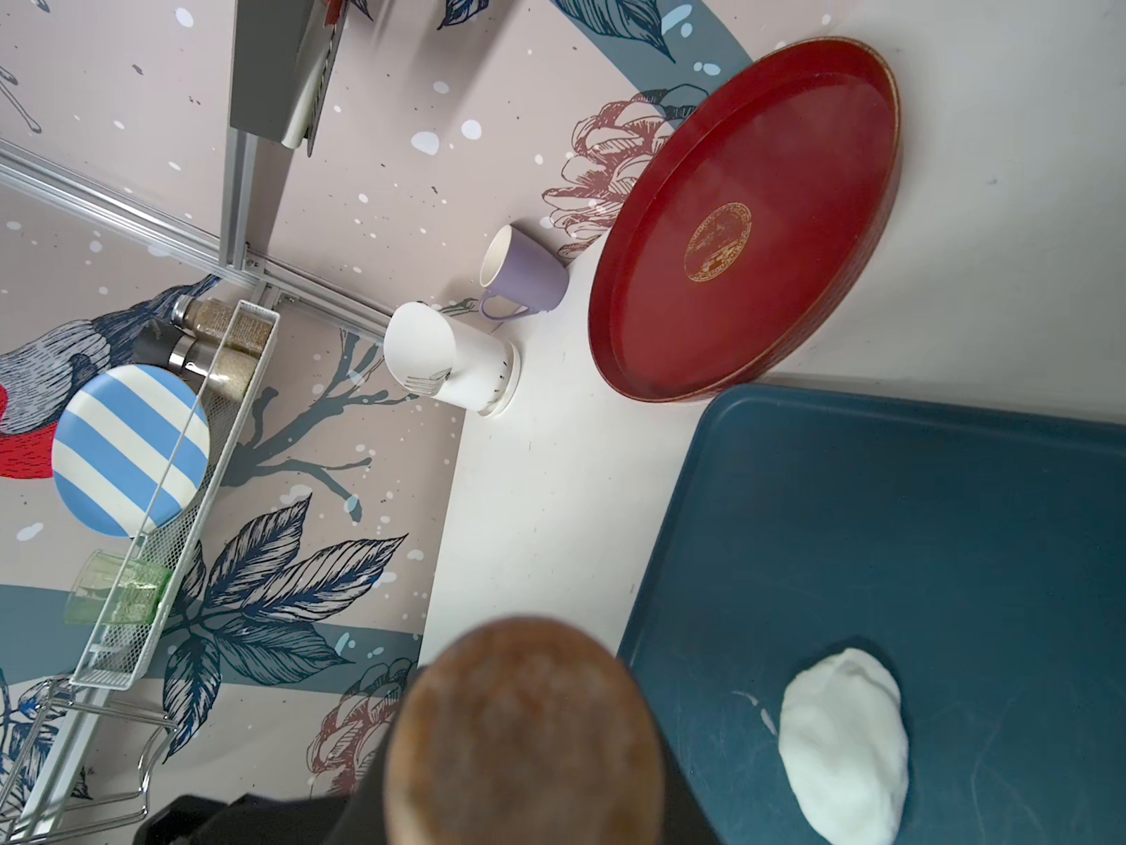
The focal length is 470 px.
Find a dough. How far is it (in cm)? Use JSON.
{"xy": [845, 747], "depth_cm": 22.2}
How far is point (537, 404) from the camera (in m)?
0.623
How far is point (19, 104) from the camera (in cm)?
55.8
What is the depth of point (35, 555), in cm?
55.9
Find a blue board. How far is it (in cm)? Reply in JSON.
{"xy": [951, 549], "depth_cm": 22.5}
